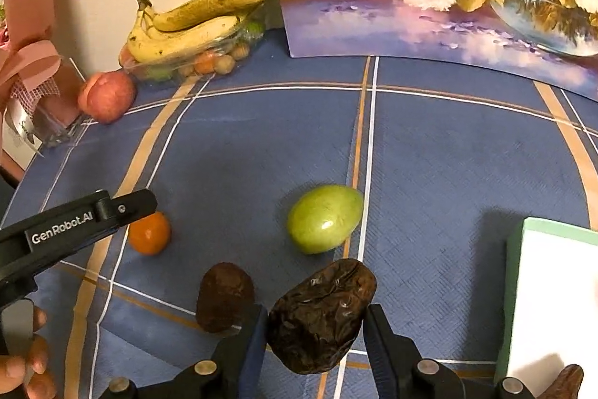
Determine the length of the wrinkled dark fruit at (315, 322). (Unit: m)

0.053

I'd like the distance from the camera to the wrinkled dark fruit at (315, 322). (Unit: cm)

10.5

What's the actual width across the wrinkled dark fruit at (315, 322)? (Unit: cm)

3.1

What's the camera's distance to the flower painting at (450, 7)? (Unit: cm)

20.3

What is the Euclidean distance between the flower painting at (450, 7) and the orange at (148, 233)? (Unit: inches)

13.8

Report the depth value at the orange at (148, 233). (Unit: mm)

194

